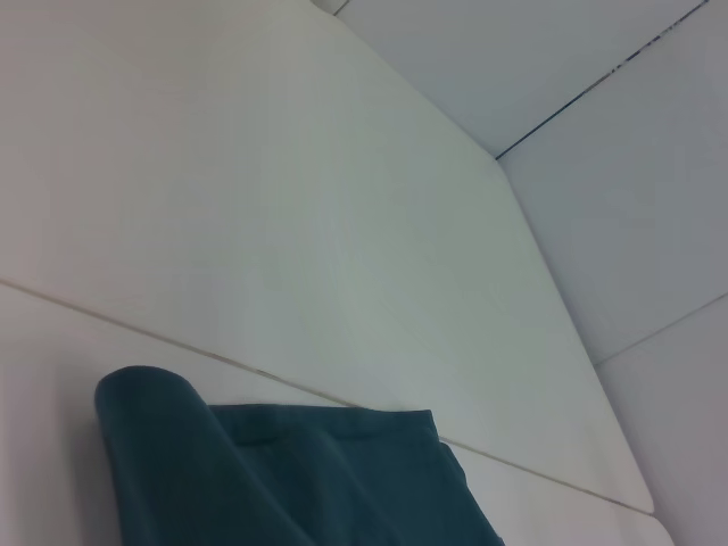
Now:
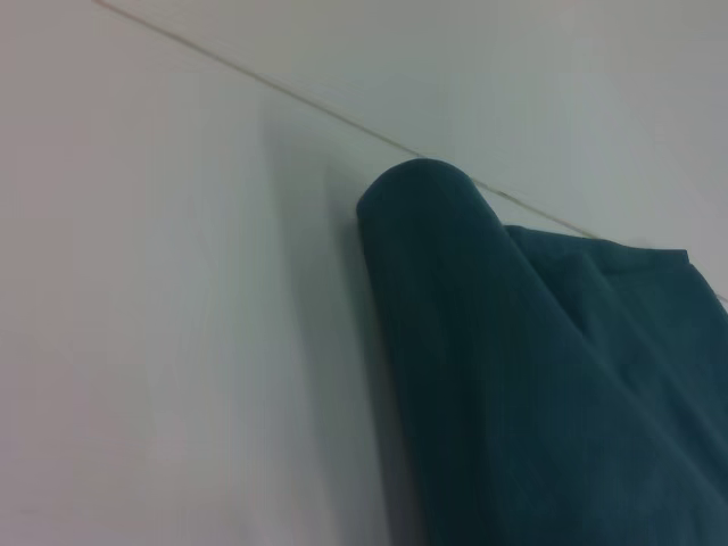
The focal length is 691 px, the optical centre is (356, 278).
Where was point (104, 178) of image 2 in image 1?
out of view
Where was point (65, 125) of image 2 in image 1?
out of view
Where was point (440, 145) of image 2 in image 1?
[199, 332]
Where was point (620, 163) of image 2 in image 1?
[374, 333]
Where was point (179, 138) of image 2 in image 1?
out of view
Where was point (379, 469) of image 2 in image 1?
out of view
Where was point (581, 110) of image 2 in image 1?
[339, 288]
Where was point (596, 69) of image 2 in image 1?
[353, 251]
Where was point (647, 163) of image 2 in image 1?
[399, 331]
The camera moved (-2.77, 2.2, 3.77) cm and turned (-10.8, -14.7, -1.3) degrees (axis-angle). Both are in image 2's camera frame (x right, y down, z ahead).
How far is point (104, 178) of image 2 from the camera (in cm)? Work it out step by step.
Same point in image 1: out of view, so can't triangulate
Depth ≈ 21.6 cm
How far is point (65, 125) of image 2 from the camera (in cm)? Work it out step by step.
Same point in image 1: out of view, so can't triangulate
Depth ≈ 21.7 cm
